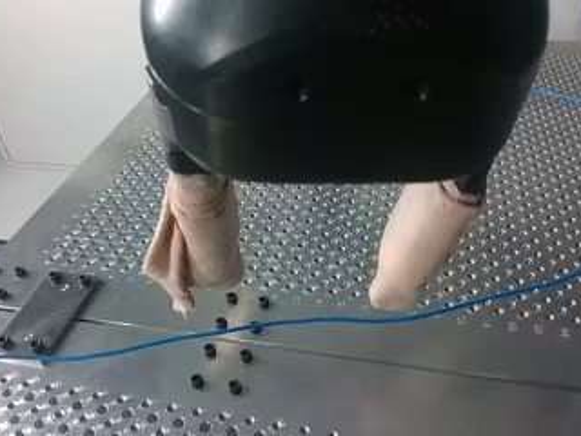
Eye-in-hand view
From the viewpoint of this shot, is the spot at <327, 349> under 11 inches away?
Nope
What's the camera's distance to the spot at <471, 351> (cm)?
Approx. 43.3 centimeters
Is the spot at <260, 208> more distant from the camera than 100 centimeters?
Nope
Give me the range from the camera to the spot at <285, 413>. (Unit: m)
Approx. 0.395 meters
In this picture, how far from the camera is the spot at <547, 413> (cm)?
Approx. 38.7 centimeters
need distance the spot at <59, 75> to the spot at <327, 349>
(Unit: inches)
Approx. 62.2 inches
